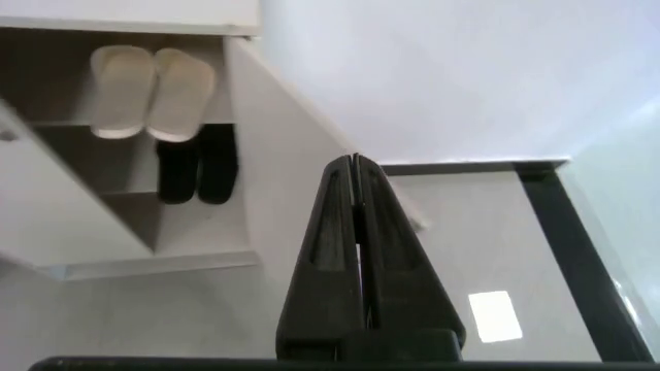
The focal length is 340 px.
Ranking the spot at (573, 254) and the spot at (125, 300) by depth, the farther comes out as the spot at (573, 254).
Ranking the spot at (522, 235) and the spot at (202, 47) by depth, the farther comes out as the spot at (522, 235).
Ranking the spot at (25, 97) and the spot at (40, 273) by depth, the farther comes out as the spot at (40, 273).
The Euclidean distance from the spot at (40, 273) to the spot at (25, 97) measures 70.2 cm.
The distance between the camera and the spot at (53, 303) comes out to 95.5 cm.
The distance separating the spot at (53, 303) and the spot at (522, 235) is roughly 156.6 cm.
